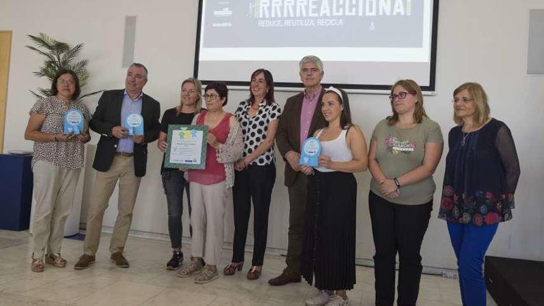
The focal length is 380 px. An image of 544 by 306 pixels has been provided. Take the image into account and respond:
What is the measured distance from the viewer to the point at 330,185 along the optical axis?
2188mm

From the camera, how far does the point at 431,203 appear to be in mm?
2121

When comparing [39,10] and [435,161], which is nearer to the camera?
[435,161]

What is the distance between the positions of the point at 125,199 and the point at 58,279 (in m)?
0.69

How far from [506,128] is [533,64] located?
1.70m

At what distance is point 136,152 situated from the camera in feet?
9.53

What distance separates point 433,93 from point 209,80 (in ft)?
6.99

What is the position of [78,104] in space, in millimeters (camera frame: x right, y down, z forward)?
(-1512, -381, 2936)

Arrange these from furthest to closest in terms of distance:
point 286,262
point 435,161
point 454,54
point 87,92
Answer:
point 87,92 > point 454,54 > point 286,262 > point 435,161

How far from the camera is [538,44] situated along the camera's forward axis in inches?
125

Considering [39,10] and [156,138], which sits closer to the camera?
[156,138]

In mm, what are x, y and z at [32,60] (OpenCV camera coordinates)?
(-2851, -1096, 4477)

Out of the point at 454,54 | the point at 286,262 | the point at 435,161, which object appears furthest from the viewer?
the point at 454,54

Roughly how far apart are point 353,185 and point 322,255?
0.44m

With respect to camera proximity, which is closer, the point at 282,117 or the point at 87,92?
the point at 282,117

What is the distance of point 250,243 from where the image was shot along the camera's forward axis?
3.72m

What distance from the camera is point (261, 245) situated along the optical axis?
2.81 m

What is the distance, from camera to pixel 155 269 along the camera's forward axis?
2957 millimetres

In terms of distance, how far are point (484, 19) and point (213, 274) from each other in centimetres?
309

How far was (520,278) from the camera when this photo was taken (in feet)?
7.90

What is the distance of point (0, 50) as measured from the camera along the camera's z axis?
4559mm

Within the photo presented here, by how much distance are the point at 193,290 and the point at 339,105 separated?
1543 millimetres

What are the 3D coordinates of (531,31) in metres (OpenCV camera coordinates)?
(2.20, -1.03, 3.18)
